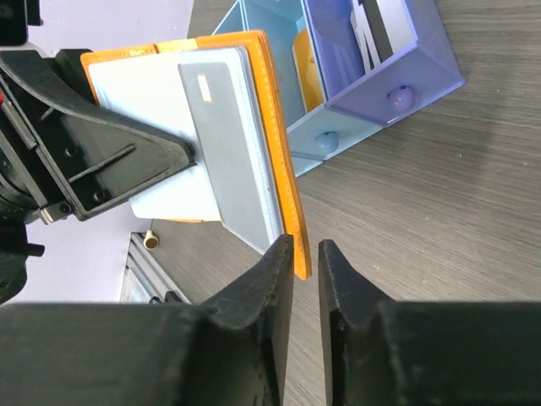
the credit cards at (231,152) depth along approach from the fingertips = 0.048 metres
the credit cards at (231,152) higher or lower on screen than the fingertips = Higher
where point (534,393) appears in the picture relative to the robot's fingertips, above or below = Below
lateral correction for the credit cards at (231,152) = Left
